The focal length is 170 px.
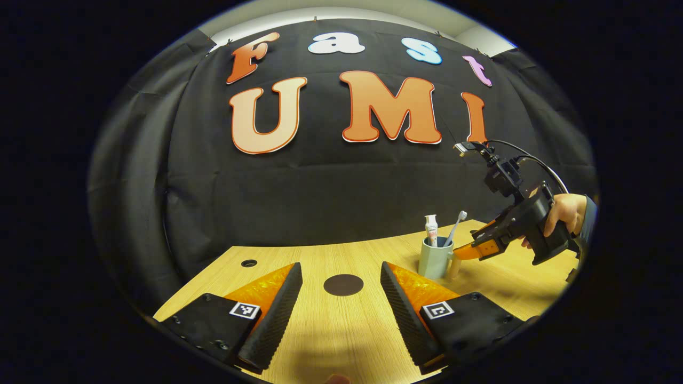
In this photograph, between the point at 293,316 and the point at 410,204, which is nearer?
the point at 293,316

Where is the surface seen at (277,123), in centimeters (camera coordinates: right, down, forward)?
(-22.0, -29.0, 50.8)

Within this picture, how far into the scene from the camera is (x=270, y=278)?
0.111m

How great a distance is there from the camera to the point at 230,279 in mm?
353

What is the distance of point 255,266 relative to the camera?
44.0cm

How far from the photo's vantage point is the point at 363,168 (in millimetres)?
569

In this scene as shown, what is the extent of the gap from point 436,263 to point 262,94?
32.34 inches

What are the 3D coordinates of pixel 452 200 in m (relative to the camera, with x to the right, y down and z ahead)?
(0.477, 0.015, 0.627)

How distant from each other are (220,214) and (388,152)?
692mm

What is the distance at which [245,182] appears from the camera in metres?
0.541

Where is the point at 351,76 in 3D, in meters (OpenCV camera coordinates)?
(0.038, -0.512, 0.483)

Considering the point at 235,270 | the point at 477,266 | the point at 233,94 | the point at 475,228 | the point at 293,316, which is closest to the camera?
the point at 293,316

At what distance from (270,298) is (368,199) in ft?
1.743

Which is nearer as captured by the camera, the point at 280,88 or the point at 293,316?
the point at 293,316

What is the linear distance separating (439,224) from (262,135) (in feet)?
2.646

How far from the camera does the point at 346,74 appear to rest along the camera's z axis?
480 mm

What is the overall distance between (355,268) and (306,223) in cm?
25.1

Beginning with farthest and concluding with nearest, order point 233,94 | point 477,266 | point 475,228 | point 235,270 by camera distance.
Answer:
point 475,228 > point 233,94 > point 235,270 > point 477,266

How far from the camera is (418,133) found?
21.74 inches

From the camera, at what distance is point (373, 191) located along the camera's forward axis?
1.931ft

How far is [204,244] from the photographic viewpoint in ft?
1.683

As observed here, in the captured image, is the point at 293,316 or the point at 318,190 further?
the point at 318,190

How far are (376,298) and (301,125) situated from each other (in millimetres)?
602
